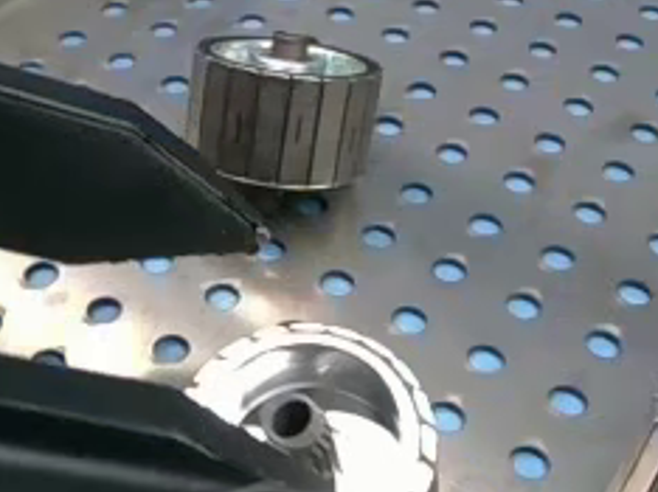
the metal roller at (285,105) width, estimated:
3.8 cm
